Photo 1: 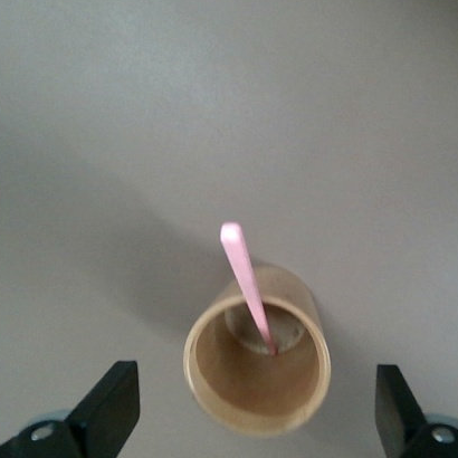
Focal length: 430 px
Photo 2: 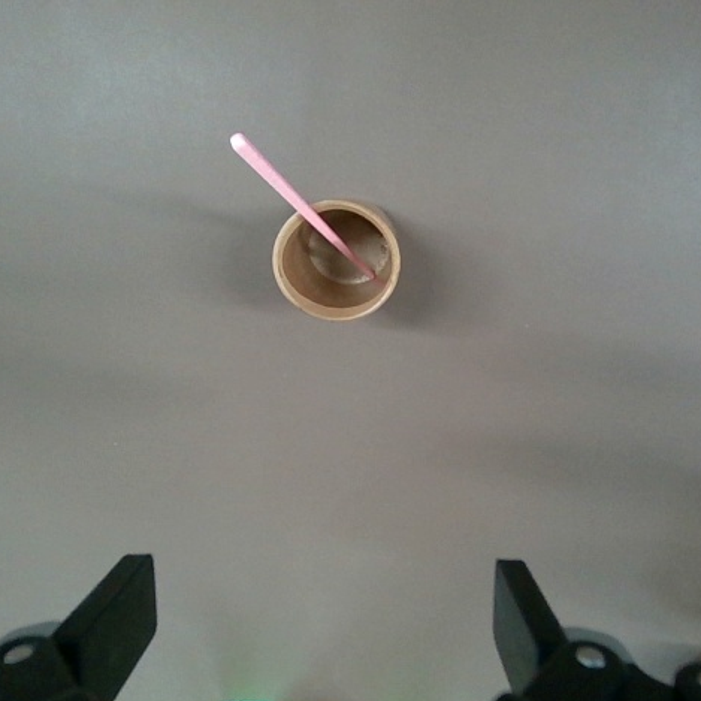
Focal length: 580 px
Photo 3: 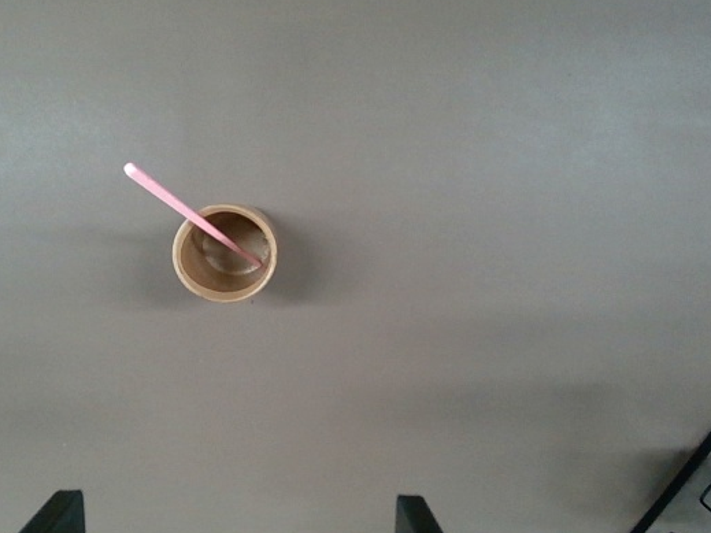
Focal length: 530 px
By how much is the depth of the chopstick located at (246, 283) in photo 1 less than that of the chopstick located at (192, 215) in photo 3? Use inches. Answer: 8.2 inches
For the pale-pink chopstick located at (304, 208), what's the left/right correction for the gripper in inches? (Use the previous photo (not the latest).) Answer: 1.0 inches to the left
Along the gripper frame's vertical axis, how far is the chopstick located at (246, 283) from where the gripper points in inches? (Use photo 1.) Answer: 1.1 inches up
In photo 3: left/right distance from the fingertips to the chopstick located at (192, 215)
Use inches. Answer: 2.1 inches to the left
